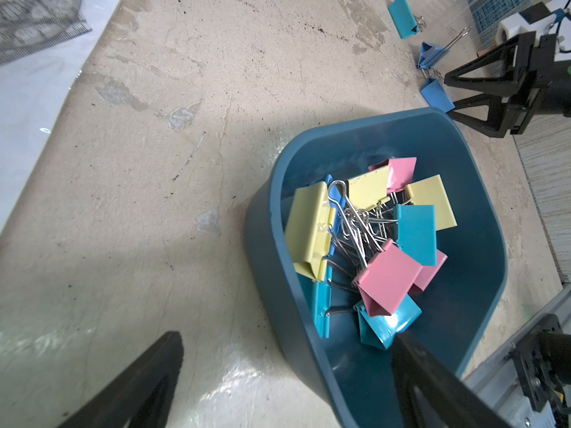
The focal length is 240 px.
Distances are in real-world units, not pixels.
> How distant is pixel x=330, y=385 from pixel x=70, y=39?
21.0 centimeters
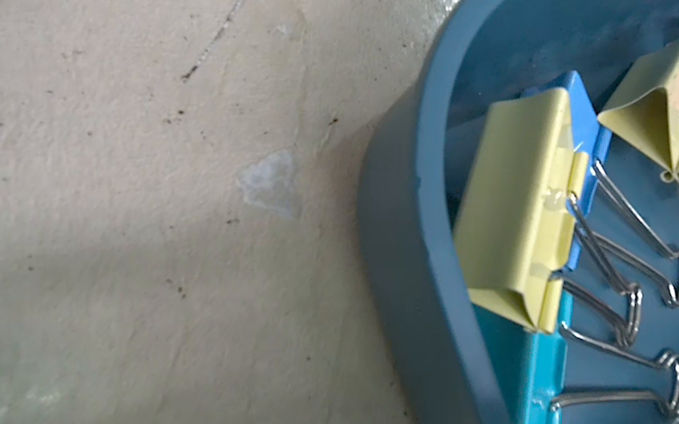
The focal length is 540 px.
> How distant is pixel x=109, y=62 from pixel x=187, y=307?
5.6 centimeters
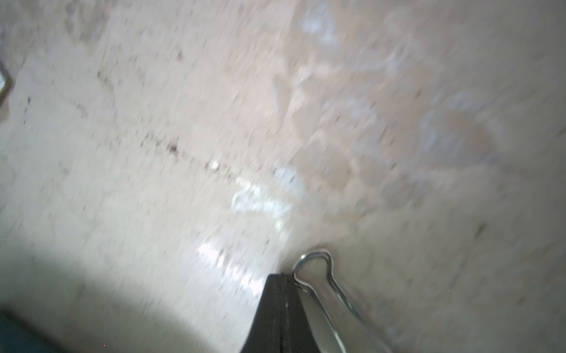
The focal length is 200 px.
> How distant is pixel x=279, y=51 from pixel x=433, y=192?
9.1 centimeters
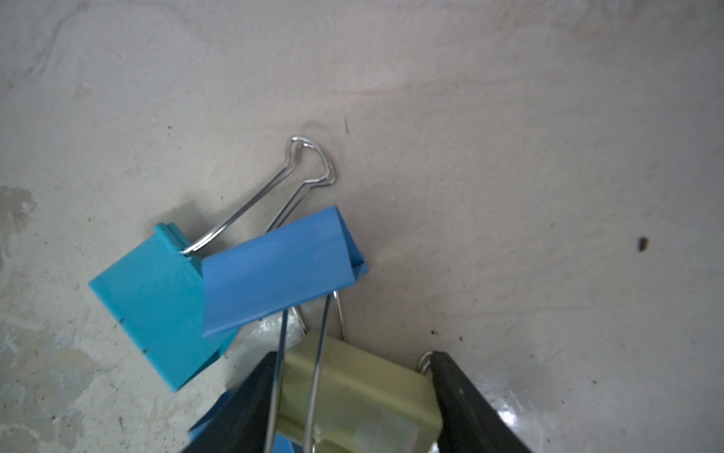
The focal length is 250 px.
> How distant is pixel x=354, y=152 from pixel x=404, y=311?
6.4 centimeters
